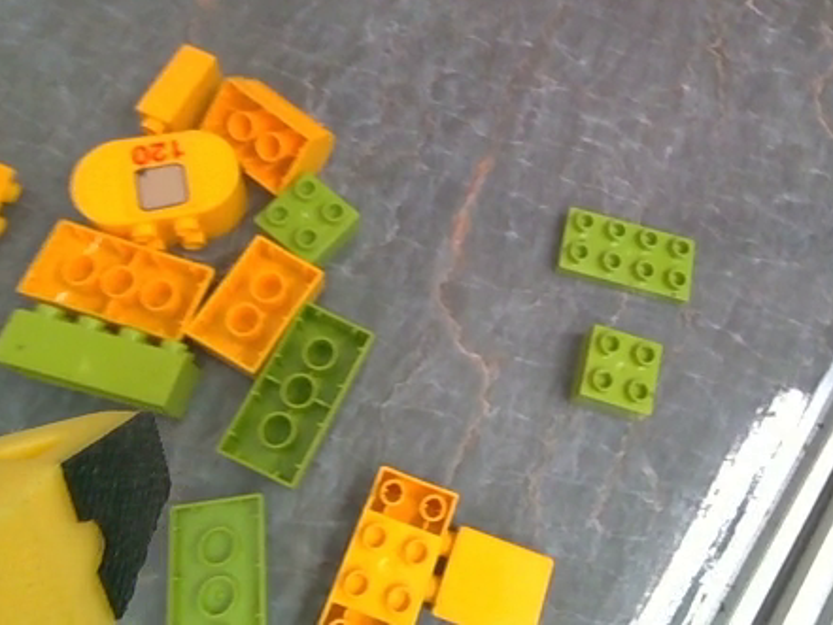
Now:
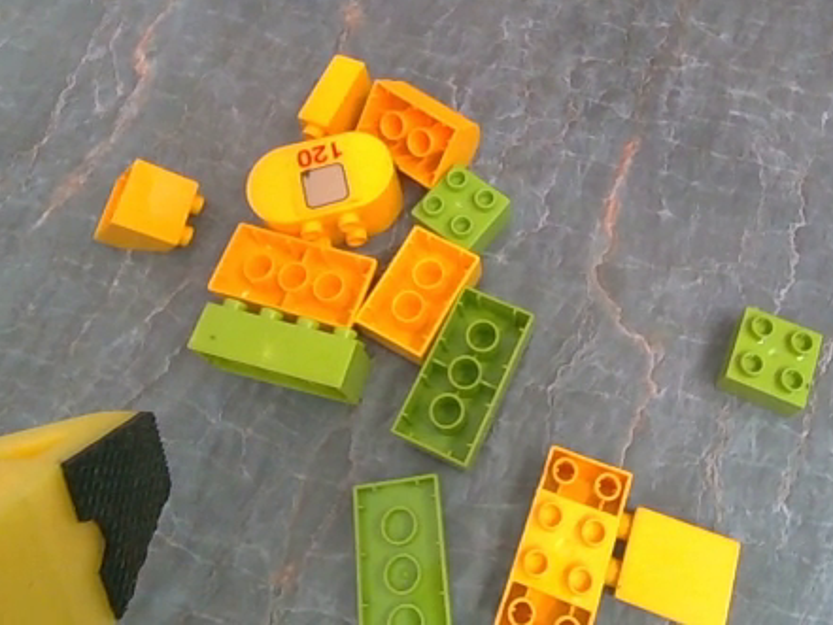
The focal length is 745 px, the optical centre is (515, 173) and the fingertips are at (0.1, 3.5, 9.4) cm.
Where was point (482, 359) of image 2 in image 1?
[318, 377]
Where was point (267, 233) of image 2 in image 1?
[92, 232]
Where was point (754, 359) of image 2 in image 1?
[605, 375]
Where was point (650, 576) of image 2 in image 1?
[467, 593]
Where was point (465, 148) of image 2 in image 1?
[317, 156]
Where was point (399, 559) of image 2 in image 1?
[215, 581]
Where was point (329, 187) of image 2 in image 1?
[166, 189]
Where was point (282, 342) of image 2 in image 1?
[102, 356]
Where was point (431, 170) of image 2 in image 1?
[279, 176]
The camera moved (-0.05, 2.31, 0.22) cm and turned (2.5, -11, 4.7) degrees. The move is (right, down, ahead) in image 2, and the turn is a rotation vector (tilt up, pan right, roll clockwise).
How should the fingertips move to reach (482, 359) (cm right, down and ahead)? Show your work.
Match in image 1: (318, 377)
Lens distortion: small
Without the rotation = (318, 377) rotated by (-2.5, 11, -4.7) degrees = (482, 415)
Shift in y = 415 − 359 = 56 px
Pixels from centre = 415 − 173 = 242 px
Depth = (focal length × move down − pixels from centre × move ahead) / shift = (745 × 2.31 − 242 × 0.22) / 56 = (1720.95 − 53.24) / 56 = 1667.71 / 56 = 29.8 cm
Right of the camera = (x − centre x) × depth / focal length = (482 − 515) × 29.8 / 745 = -1.3 cm
Down from the camera = (y − centre y) × depth / focal length = (359 − 173) × 29.8 / 745 = 7.4 cm
Offset = (right, down, depth) − fingertips = (-1.3, 7.4, 29.8) − (0.1, 3.5, 9.4) = (-1.4, 3.9, 20.4) cm
Is that point where the fingertips would close? no
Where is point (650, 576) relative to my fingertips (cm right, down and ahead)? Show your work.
Match in image 1: (467, 593)
Lens distortion: small
Without the rotation = (467, 593) rotated by (-2.5, 11, -4.7) degrees = (649, 638)
Shift in y = 638 − 576 = 62 px
Pixels from centre = 638 − 173 = 465 px
Depth = (focal length × move down − pixels from centre × move ahead) / shift = (745 × 2.31 − 465 × 0.22) / 62 = (1720.95 − 102.3) / 62 = 1618.65 / 62 = 26.1 cm
Right of the camera ≈ 4.8 cm
Down from the camera ≈ 14.3 cm
Offset = (right, down, depth) − fingertips = (4.8, 14.3, 26.1) − (0.1, 3.5, 9.4) = (4.7, 10.8, 16.7) cm
Is that point where the fingertips would close? no
